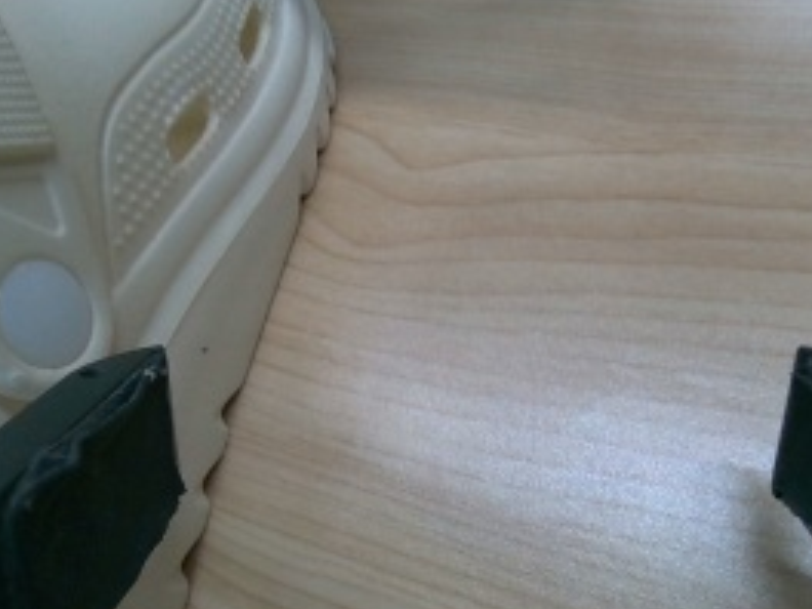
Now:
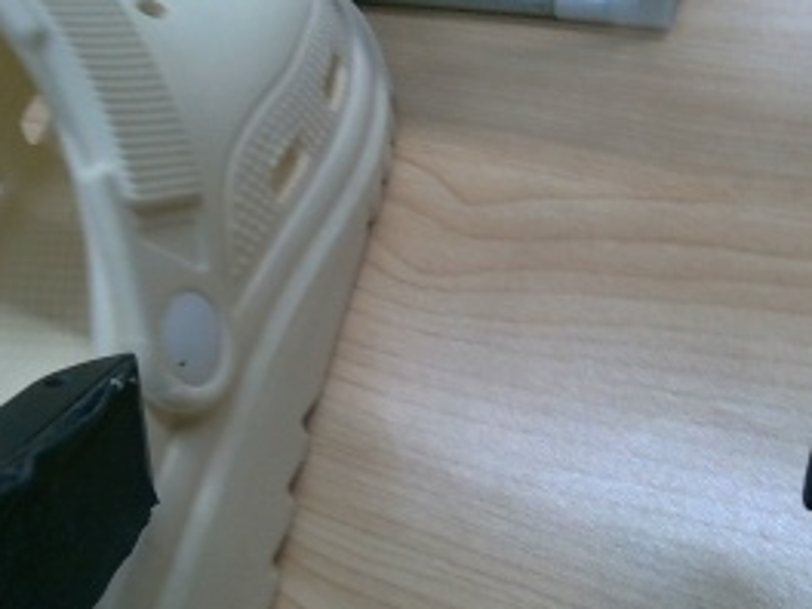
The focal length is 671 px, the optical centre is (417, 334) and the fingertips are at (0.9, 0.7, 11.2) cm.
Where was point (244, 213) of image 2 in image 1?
[129, 176]
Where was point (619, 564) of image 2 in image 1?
[568, 565]
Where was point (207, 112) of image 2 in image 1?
[78, 59]
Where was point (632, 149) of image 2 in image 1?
[590, 100]
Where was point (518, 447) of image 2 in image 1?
[457, 434]
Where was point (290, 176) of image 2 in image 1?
[197, 139]
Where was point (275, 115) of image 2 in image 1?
[171, 68]
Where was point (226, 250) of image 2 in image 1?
[105, 217]
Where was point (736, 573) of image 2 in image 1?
[703, 573]
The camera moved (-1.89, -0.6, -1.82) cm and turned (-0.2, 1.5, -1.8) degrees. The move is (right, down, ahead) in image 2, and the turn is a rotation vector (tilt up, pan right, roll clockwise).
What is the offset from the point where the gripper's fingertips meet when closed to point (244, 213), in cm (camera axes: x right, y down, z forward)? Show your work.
Same point in image 1: (129, 176)
Lens distortion: small
Corrected for the turn = (129, 176) rotated by (0.2, -1.5, 1.8) degrees = (113, 162)
Parallax in x = 113 - 244 = -131 px
Pixels from centre = 113 - 417 = -304 px
Depth = (focal length · move right - pixels from centre · move ahead) / parallax = (671 · (-1.89) - (-304) · (-1.82)) / (-131) = (-1268.19 - 553.28) / (-131) = -1821.47 / (-131) = 13.9 cm
Right of the camera = (x - centre x) · depth / focal length = (244 - 417) · 13.9 / 671 = -3.6 cm
Down from the camera = (y - centre y) · depth / focal length = (213 - 334) · 13.9 / 671 = -2.5 cm
Offset = (right, down, depth) - fingertips = (-3.6, -2.5, 13.9) - (0.9, 0.7, 11.2) = (-4.5, -3.2, 2.7) cm
Between the fingers? no
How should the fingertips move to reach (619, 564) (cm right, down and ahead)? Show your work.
Same point in image 1: (568, 565)
Lens distortion: small
Corrected for the turn = (568, 565) rotated by (0.2, -1.5, 1.8) degrees = (542, 565)
Parallax in x = 542 - 619 = -77 px
Pixels from centre = 542 - 417 = 125 px
Depth = (focal length · move right - pixels from centre · move ahead) / parallax = (671 · (-1.89) - 125 · (-1.82)) / (-77) = (-1268.19 - (-227.5)) / (-77) = -1040.69 / (-77) = 13.5 cm
Right of the camera = (x - centre x) · depth / focal length = (619 - 417) · 13.5 / 671 = 4.1 cm
Down from the camera = (y - centre y) · depth / focal length = (564 - 334) · 13.5 / 671 = 4.6 cm
Offset = (right, down, depth) - fingertips = (4.1, 4.6, 13.5) - (0.9, 0.7, 11.2) = (3.2, 3.9, 2.3) cm
Between the fingers? no
